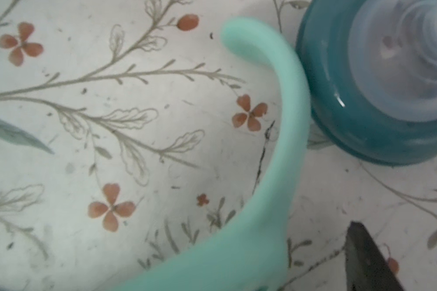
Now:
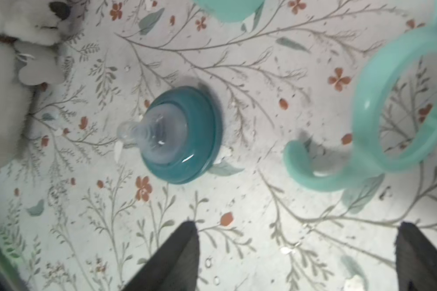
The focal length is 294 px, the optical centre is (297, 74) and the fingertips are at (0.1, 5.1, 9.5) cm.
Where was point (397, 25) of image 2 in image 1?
[222, 104]
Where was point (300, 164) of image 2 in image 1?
out of view
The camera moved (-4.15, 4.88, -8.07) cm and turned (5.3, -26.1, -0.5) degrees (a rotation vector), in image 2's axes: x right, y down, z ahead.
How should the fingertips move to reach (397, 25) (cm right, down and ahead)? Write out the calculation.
In image 1: (222, 104)
Lens distortion: small
Without the rotation = (222, 104) rotated by (-5.3, 26.1, 0.5) degrees = (358, 132)
Parallax in y = 132 - 25 = 107 px
Pixels from centre = 132 - 74 = 58 px
Depth = (focal length * move down - pixels from centre * move ahead) / parallax = (294 * 4.88 - 58 * (-8.07)) / 107 = (1434.72 - (-468.06)) / 107 = 1902.78 / 107 = 17.8 cm
Right of the camera ~ 6.1 cm
Down from the camera ~ -2.7 cm
From the fingertips = (right, down, depth) - fingertips = (6.1, -2.7, 17.8) - (0.1, 5.1, 9.5) = (6.0, -7.8, 8.3) cm
Would the fingertips close on that exact spot? no
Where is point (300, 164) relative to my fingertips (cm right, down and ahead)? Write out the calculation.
In image 1: out of view, so can't triangulate
Depth ~ 18.5 cm
Right of the camera ~ 0.2 cm
Down from the camera ~ 5.3 cm
From the fingertips = (right, down, depth) - fingertips = (0.2, 5.3, 18.5) - (0.1, 5.1, 9.5) = (0.1, 0.2, 9.0) cm
Would the fingertips close on that exact spot? no
